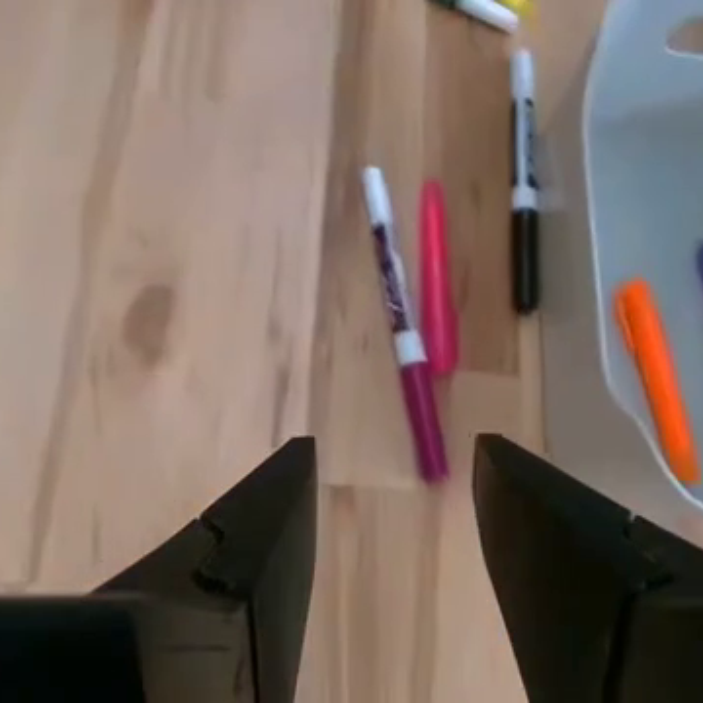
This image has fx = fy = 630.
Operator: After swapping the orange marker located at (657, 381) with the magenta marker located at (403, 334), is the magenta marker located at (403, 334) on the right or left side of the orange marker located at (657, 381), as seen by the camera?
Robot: right
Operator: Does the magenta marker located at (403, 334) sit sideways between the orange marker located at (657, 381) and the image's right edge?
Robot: no
